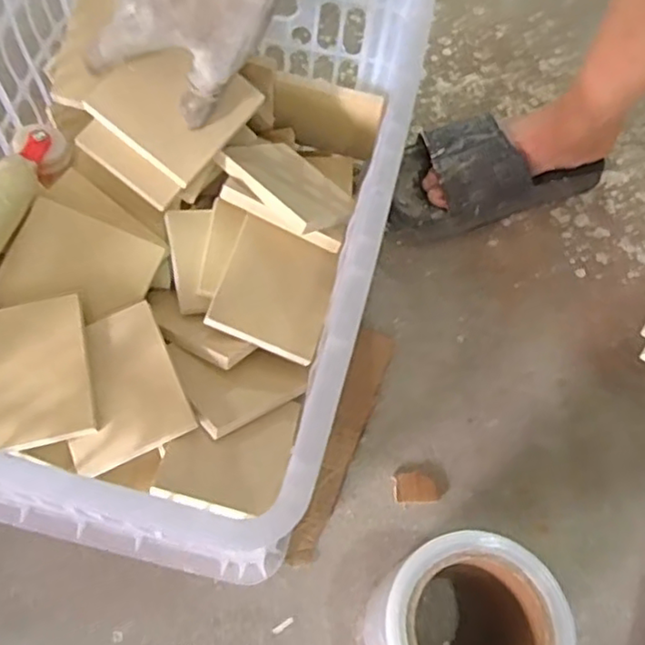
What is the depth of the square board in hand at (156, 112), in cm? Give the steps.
Endpoints: (109, 71), (214, 156)
Actual span ≈ 9.9 cm
Span in pixels = √((214 - 109)² + (156 - 71)²) = 135 px
Focal length ≈ 650 px
Distance from the camera = focal length · actual span / span in pixels = 650 · 9.9 / 135 = 47.7 cm
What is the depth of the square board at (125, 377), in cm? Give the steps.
Endpoints: (86, 326), (141, 455)
Actual span ≈ 9.1 cm
Span in pixels = √((141 - 86)² + (455 - 326)²) = 140 px
Distance from the camera = focal length · actual span / span in pixels = 650 · 9.1 / 140 = 42.2 cm
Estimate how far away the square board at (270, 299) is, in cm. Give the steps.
Endpoints: (299, 238), (255, 345)
Actual span ≈ 8.4 cm
Span in pixels = √((299 - 255)² + (345 - 238)²) = 116 px
Distance from the camera = focal length · actual span / span in pixels = 650 · 8.4 / 116 = 47.1 cm
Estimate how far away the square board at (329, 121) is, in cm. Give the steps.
Endpoints: (274, 101), (379, 128)
Actual span ≈ 9.9 cm
Span in pixels = √((379 - 274)² + (128 - 101)²) = 108 px
Distance from the camera = focal length · actual span / span in pixels = 650 · 9.9 / 108 = 59.6 cm
